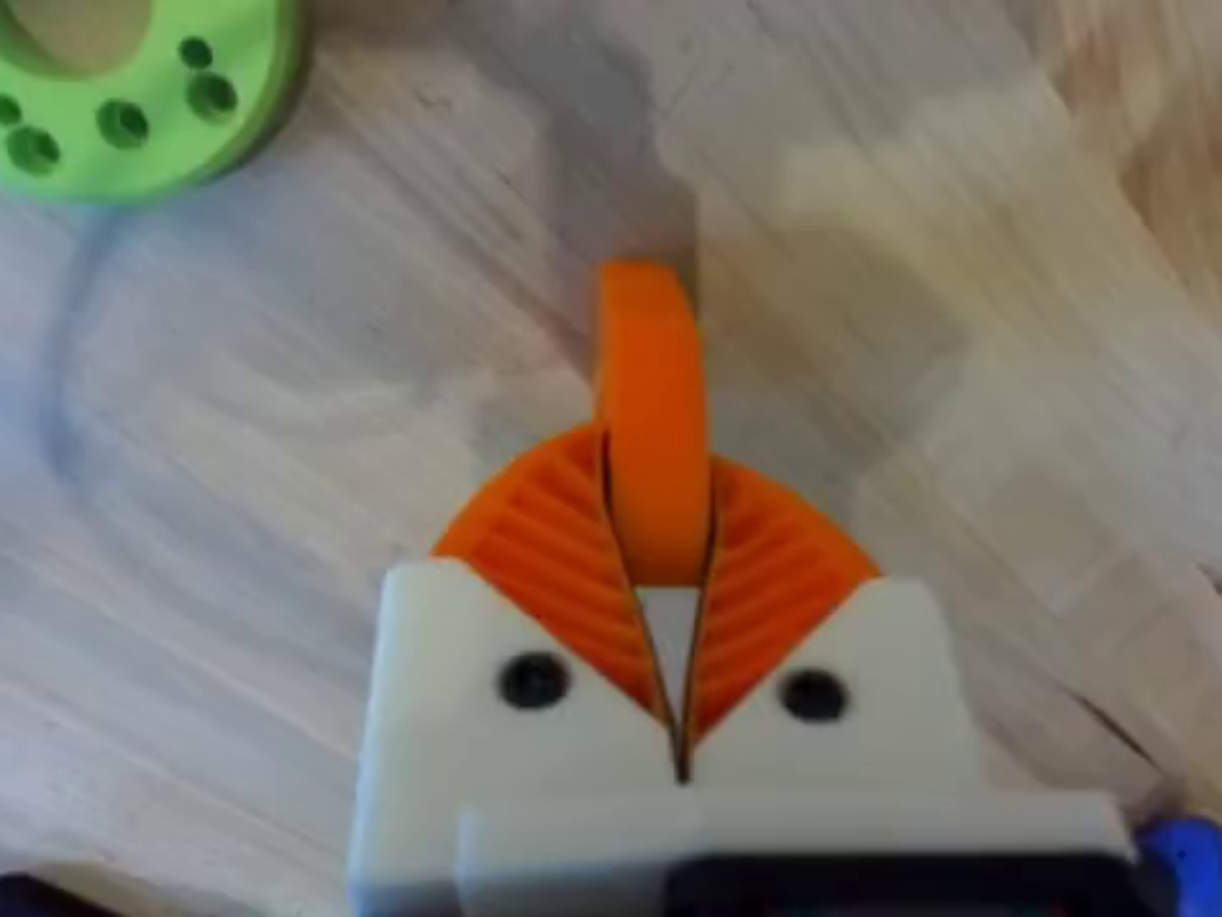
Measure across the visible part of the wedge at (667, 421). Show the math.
Real size ≈ 2.1 cm
Edges: (601, 428), (705, 418)
Size in the image = √((705 − 601)² + (428 − 418)²) = 104 px
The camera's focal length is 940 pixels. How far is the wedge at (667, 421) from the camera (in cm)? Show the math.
Distance = focal length × real size ÷ size in the image = 940 × 2.1 ÷ 104 = 19.0 cm
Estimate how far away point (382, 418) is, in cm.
25.2
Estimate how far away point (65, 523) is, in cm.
25.0
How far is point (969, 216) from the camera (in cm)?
25.4
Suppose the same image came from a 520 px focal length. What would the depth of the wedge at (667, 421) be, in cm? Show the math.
Distance = focal length × real size ÷ size in the image = 520 × 2.1 ÷ 104 = 10.5 cm
